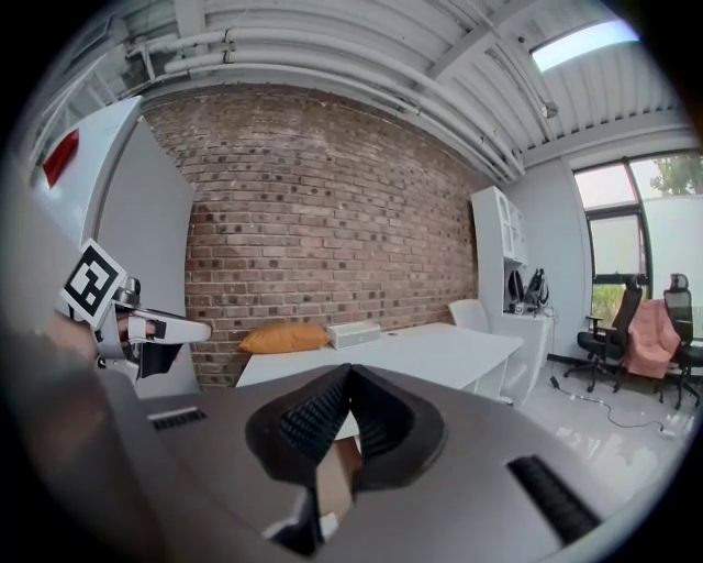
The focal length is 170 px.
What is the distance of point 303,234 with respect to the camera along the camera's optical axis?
83.3 centimetres

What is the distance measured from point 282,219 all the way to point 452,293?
4.497 feet

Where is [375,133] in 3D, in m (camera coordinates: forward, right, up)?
(0.999, 0.161, 1.150)

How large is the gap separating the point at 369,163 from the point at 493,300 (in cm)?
152.0

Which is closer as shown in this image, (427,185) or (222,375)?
(222,375)

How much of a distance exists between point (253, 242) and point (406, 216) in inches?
38.85

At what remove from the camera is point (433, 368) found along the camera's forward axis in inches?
21.14

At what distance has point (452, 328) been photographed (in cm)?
101.0

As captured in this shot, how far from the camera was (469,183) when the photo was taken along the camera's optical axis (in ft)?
4.830

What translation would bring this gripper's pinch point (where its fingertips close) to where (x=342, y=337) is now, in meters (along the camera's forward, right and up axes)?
(0.623, -0.047, -0.186)

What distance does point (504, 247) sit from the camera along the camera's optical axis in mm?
1142

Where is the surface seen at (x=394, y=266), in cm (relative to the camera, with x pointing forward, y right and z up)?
(105.4, 26.6, 11.5)

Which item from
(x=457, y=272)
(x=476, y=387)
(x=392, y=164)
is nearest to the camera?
(x=476, y=387)

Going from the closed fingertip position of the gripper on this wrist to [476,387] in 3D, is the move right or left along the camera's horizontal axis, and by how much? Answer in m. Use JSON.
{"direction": "right", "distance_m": 0.528}

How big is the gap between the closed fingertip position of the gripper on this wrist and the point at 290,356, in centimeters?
64.8

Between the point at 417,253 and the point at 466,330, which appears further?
the point at 417,253

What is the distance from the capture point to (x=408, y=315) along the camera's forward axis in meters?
1.100

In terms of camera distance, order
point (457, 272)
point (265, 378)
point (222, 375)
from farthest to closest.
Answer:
point (457, 272) → point (222, 375) → point (265, 378)

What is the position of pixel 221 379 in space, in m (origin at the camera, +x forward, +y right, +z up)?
(0.659, -0.698, -0.503)

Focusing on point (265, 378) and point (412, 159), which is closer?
point (265, 378)

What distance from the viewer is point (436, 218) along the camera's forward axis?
121.9cm

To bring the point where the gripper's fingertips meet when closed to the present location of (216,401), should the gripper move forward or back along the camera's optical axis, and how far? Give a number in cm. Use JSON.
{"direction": "back", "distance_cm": 5.6}

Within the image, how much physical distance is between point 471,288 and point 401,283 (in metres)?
0.904

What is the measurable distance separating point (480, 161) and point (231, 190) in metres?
2.655

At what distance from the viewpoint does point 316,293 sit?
86.4 cm

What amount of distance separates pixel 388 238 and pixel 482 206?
1122 millimetres

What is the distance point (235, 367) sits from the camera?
2.279 ft
